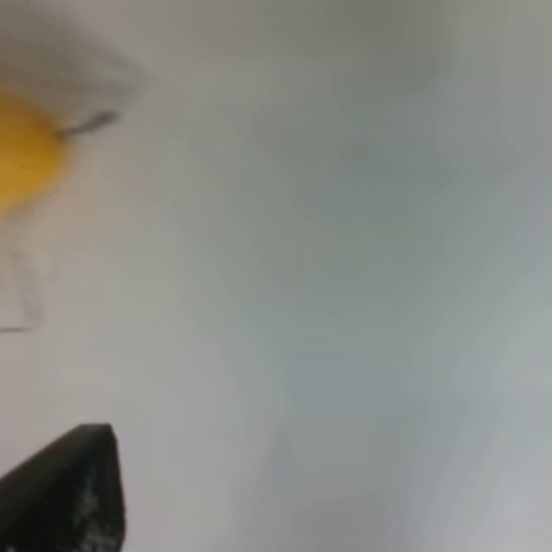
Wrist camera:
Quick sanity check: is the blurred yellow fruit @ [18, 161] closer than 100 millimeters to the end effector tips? no
